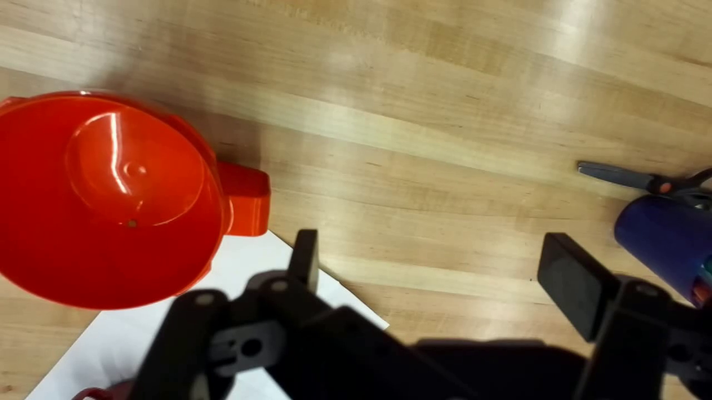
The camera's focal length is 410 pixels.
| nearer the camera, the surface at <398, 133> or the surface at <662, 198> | the surface at <398, 133> |
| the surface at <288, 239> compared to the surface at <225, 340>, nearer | the surface at <225, 340> |
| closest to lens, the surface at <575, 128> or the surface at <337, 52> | the surface at <337, 52> |
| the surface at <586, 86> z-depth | 13.8 inches |
